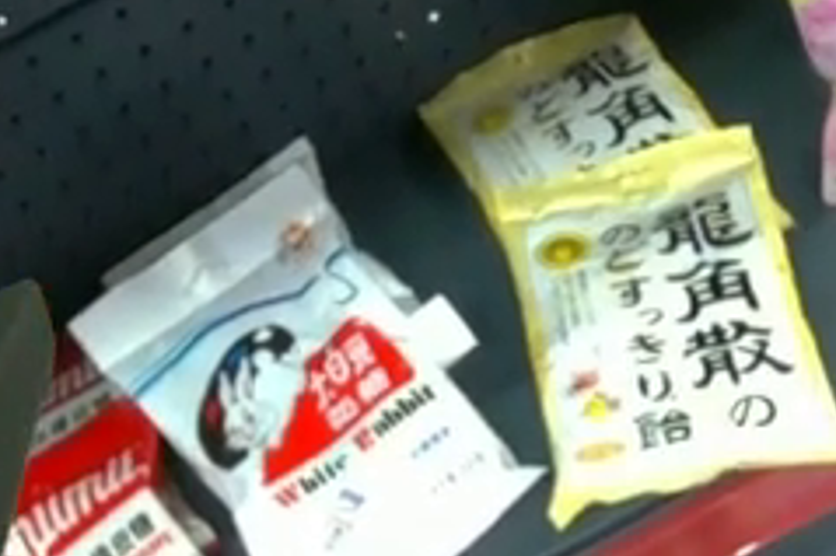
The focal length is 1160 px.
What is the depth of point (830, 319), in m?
0.55
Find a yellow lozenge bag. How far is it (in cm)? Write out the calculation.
Location: (669, 337)
Endpoints: (528, 352), (794, 292)
Size in pixels = √((794 − 528)² + (352 − 292)²) = 273 px
Real size ≈ 12.5 cm
Distance from the camera = focal length × real size ÷ size in pixels = 1160 × 12.5 ÷ 273 = 53.1 cm
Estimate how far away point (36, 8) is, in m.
0.55
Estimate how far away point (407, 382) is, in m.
0.54
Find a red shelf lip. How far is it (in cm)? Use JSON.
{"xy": [722, 522], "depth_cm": 52.6}
